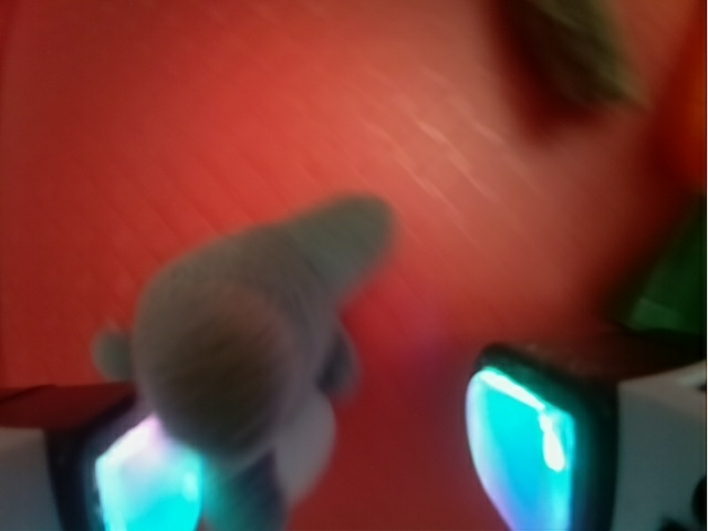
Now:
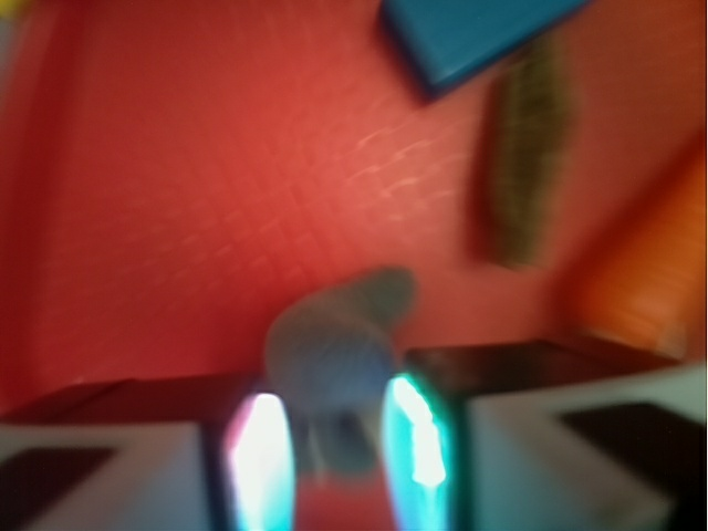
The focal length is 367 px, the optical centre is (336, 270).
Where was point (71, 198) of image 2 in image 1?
out of view
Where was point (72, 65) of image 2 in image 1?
out of view
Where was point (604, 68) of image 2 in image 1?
out of view
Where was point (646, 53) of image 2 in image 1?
out of view
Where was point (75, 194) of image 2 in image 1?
out of view
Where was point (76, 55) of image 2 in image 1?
out of view
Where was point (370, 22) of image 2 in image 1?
out of view
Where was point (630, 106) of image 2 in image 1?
out of view
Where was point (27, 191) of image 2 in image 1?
out of view
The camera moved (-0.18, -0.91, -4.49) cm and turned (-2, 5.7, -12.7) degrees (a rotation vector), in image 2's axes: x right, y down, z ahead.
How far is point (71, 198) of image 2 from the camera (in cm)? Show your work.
In image 1: out of view, so can't triangulate
Depth: about 11.8 cm
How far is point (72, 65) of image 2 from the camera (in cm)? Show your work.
In image 1: out of view, so can't triangulate
Depth: about 10.9 cm
